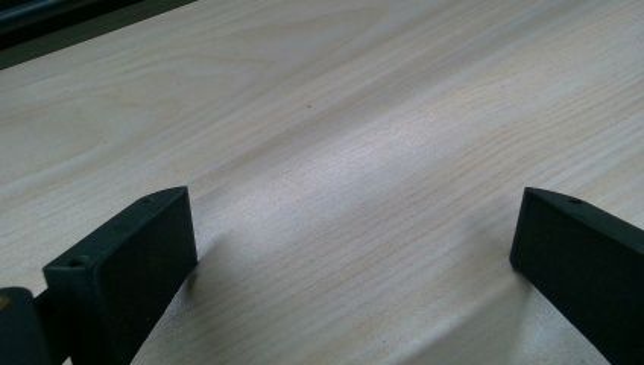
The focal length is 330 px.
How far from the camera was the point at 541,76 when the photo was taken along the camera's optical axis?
186mm

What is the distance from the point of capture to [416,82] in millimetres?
184

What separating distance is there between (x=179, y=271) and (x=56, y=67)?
0.180 m

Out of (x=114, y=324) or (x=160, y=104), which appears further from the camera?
(x=160, y=104)

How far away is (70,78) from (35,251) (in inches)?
4.12

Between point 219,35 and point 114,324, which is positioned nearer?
point 114,324

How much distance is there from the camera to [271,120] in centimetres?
17.2

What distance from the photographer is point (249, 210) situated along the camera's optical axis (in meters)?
0.149

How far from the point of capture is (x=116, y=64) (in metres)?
0.194

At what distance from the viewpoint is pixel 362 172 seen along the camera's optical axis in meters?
0.157

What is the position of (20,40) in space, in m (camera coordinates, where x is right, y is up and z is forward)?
(-0.186, 0.088, 0.202)

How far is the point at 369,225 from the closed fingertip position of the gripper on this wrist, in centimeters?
3.5

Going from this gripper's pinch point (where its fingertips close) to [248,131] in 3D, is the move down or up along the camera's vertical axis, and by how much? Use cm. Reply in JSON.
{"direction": "up", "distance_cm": 3.4}

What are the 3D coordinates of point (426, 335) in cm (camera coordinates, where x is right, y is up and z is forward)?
(3.9, -5.8, 12.4)

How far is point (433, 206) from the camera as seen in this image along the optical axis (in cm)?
14.9

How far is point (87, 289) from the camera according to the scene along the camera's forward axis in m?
0.060

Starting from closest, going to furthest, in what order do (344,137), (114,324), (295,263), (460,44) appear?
(114,324), (295,263), (344,137), (460,44)

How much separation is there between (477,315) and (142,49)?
228 mm

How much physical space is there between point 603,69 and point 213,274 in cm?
23.8

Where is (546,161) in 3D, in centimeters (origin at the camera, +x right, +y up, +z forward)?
(10.9, 1.0, 16.0)

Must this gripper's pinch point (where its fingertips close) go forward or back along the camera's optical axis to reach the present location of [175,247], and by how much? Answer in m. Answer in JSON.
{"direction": "back", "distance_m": 0.025}

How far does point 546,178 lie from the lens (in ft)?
0.508

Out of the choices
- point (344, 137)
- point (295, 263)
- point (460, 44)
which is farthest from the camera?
point (460, 44)

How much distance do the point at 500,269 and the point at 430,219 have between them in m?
0.034

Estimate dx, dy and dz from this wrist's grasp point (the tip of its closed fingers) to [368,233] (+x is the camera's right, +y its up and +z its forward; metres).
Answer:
(0.010, -0.015, 0.030)
